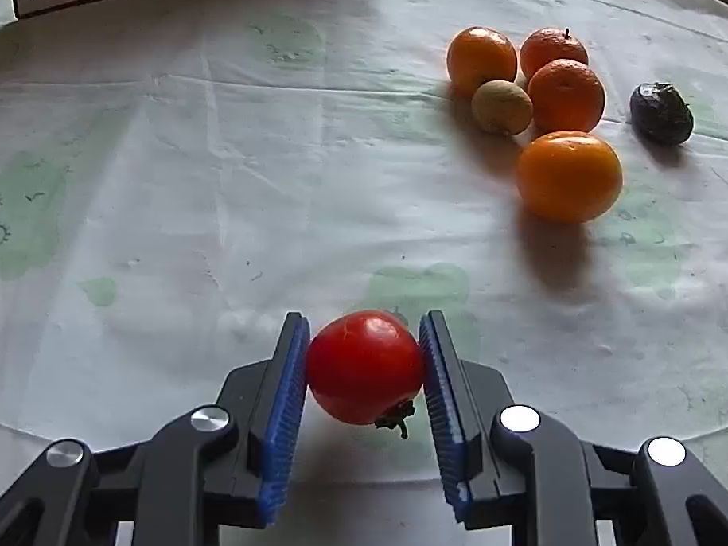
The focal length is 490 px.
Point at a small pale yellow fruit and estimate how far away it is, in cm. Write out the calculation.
Location: (499, 105)
Endpoints: (502, 79), (502, 134)
Span in pixels = 134 - 79 = 55 px
Actual span ≈ 2.5 cm
Distance = focal length · actual span / span in pixels = 490 · 2.5 / 55 = 22.3 cm
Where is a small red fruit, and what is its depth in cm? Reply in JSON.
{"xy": [367, 360], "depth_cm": 10.3}
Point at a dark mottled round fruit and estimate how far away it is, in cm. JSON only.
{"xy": [658, 112], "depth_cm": 23.2}
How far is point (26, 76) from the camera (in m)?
0.223
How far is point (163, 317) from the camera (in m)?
0.141
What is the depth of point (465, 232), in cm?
17.9
